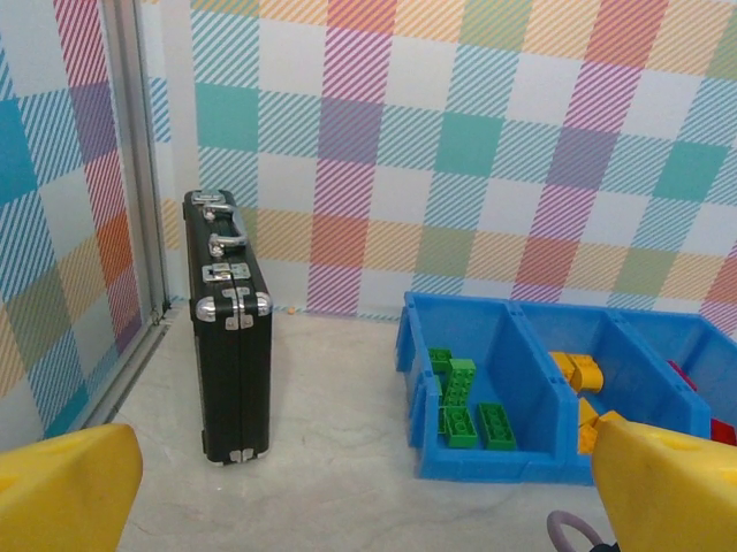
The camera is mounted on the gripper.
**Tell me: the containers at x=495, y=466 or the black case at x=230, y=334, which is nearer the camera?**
The black case

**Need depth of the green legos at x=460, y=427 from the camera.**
55.0 cm

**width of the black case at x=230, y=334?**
6.5 cm

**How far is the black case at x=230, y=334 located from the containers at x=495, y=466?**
30.8 cm

